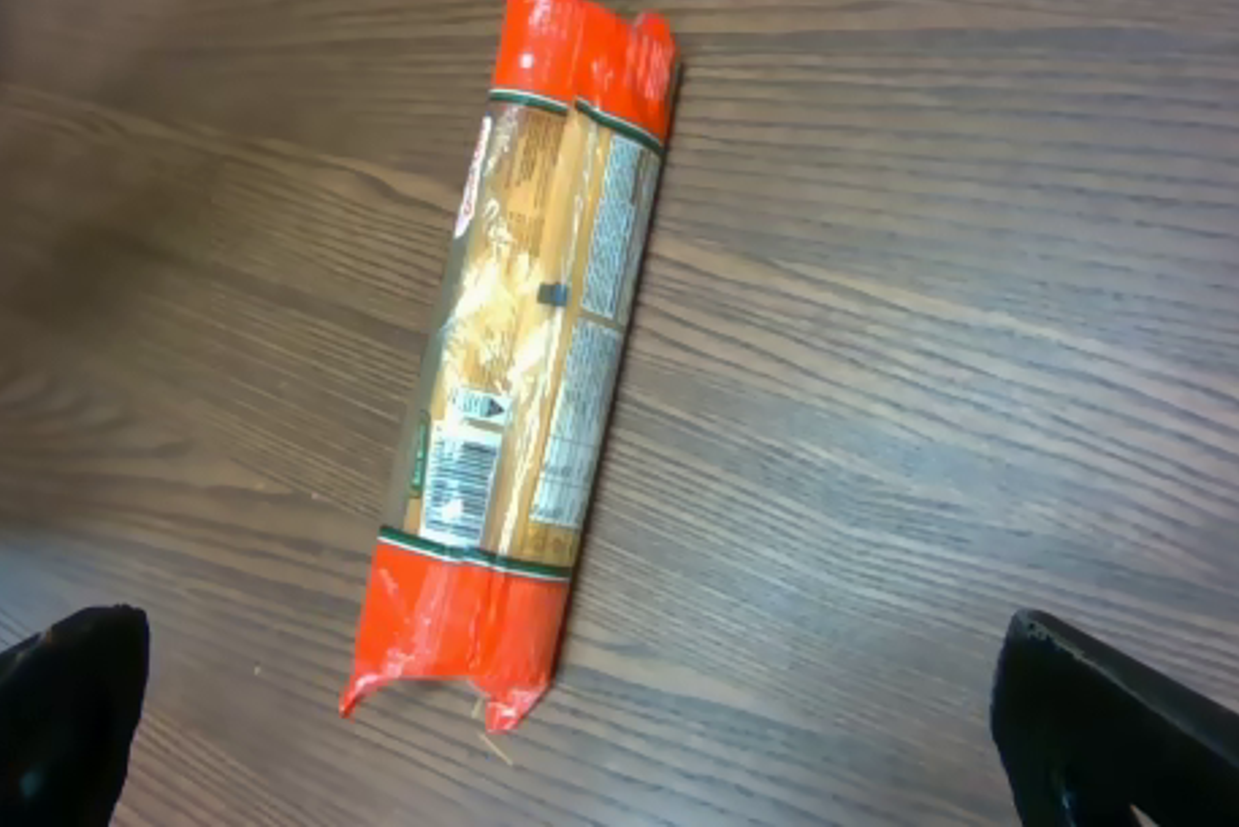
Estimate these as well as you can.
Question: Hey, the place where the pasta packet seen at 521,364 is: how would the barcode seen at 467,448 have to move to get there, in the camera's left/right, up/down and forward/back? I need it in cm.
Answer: Right by 2 centimeters, up by 3 centimeters, forward by 1 centimeter.

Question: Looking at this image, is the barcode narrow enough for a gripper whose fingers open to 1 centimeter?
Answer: Nope.

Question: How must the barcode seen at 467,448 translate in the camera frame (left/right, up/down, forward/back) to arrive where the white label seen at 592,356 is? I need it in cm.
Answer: Right by 5 centimeters, up by 3 centimeters, forward by 2 centimeters.

